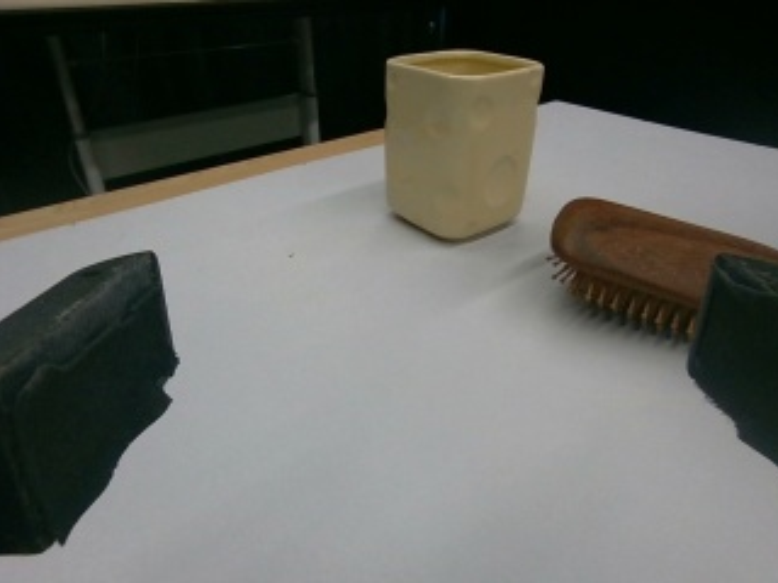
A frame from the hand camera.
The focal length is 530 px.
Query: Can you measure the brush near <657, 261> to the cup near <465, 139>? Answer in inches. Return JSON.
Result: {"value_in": 5.1}
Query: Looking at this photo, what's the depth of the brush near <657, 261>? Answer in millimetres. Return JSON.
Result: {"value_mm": 258}
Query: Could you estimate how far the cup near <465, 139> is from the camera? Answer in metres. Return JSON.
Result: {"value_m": 0.319}
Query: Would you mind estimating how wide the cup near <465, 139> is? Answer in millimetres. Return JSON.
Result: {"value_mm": 98}
